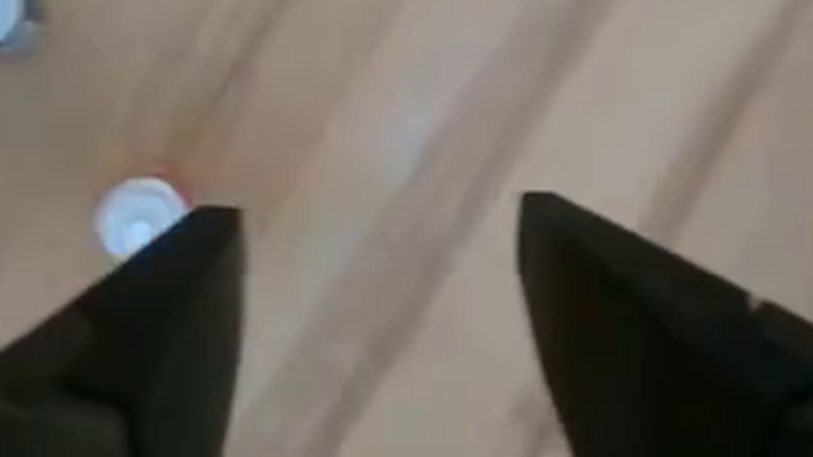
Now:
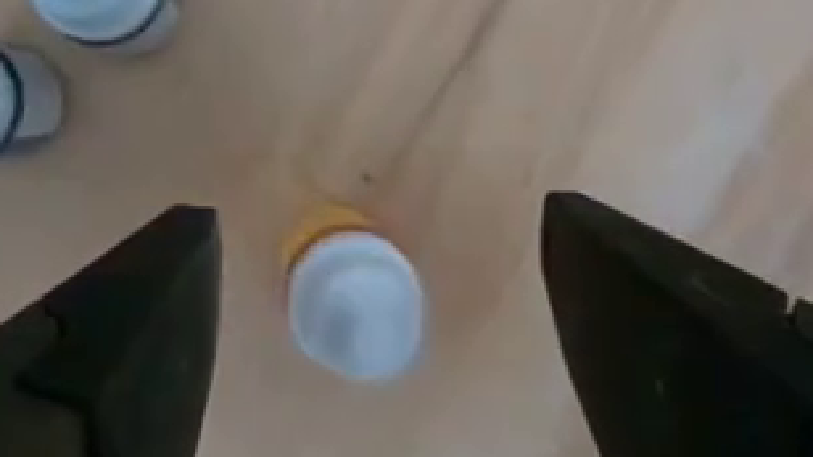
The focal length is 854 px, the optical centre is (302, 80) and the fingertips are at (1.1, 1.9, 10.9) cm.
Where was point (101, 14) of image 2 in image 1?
out of view
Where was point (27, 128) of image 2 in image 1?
out of view
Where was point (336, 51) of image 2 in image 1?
[153, 54]
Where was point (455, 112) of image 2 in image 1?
[236, 98]
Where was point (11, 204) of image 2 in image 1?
out of view
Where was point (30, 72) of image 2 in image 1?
out of view
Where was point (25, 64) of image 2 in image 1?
out of view
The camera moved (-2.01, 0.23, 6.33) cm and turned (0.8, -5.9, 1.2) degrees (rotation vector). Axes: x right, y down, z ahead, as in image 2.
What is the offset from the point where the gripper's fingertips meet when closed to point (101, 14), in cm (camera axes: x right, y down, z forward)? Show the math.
In image 1: out of view, so can't triangulate
Estimated depth: about 10.4 cm
Right of the camera = (x - centre x) * depth / focal length = (101 - 302) * 10.4 / 854 = -2.4 cm
Down from the camera = (y - centre y) * depth / focal length = (14 - 80) * 10.4 / 854 = -0.8 cm
Offset = (right, down, depth) - fingertips = (-2.4, -0.8, 10.4) - (1.1, 1.9, 10.9) = (-3.5, -2.7, -0.5) cm
If I closed now, would that point be between the fingertips? no
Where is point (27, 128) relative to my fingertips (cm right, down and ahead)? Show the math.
In image 1: out of view, so can't triangulate
Estimated depth: about 12.5 cm
Right of the camera = (x - centre x) * depth / focal length = (27 - 302) * 12.5 / 854 = -4.0 cm
Down from the camera = (y - centre y) * depth / focal length = (128 - 80) * 12.5 / 854 = 0.7 cm
Offset = (right, down, depth) - fingertips = (-4.0, 0.7, 12.5) - (1.1, 1.9, 10.9) = (-5.1, -1.2, 1.6) cm
If I closed now, would that point be between the fingertips? no
